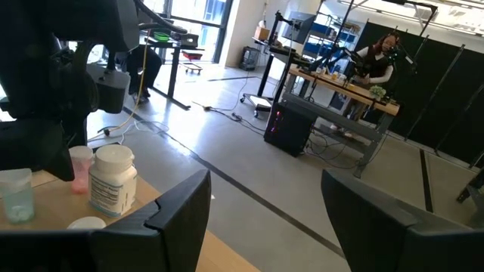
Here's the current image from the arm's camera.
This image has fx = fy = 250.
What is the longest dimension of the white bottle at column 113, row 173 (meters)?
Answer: 0.090
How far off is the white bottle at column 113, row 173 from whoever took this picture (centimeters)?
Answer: 28.3
